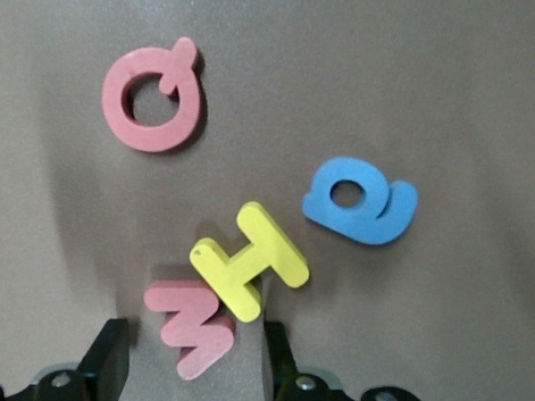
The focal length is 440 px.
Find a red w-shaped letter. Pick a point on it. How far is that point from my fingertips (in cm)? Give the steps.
Where the fingertips would meet: at (194, 356), depth ~ 16.4 cm
Red w-shaped letter: at (189, 301), depth ~ 15.1 cm
Forward = object depth - fingertip depth = 15.1 - 16.4 = -1.3 cm
Right of the fingertips ~ -0.1 cm
Down from the fingertips ~ -2.4 cm
Distance = sqrt(forward**2 + right**2 + down**2) = sqrt((-1.3)**2 + (-0.1)**2 + (-2.4)**2) = 2.7 cm
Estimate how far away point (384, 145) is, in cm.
14.3
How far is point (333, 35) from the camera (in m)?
0.14
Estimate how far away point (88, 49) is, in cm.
14.7
